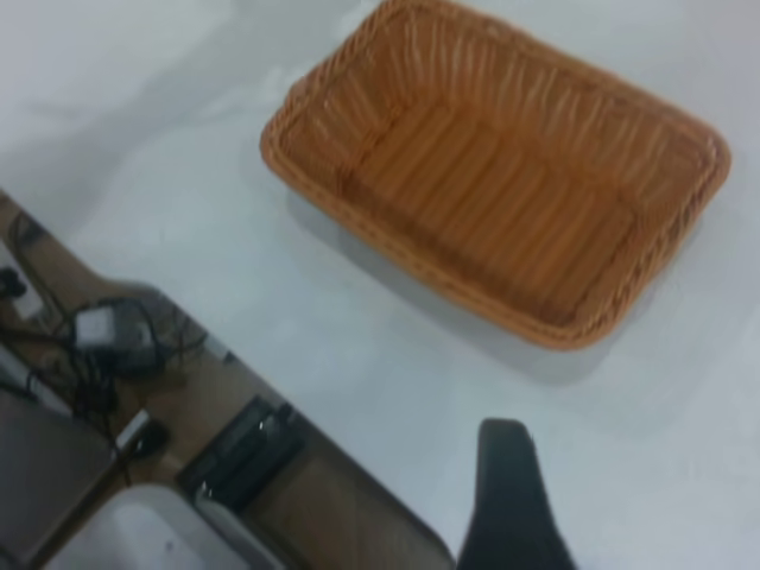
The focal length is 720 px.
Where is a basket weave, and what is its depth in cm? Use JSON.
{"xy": [531, 184], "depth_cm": 57.8}
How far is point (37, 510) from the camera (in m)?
1.290
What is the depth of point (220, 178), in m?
0.643
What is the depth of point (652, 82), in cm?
61.3
